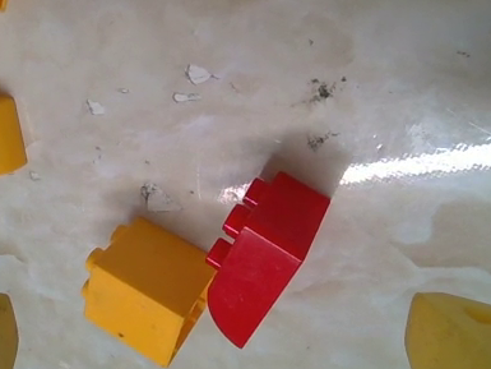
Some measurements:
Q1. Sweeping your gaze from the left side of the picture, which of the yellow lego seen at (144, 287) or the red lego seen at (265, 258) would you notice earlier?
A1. the yellow lego

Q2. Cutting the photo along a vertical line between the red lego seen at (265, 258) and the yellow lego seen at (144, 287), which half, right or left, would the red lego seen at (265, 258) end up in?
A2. right

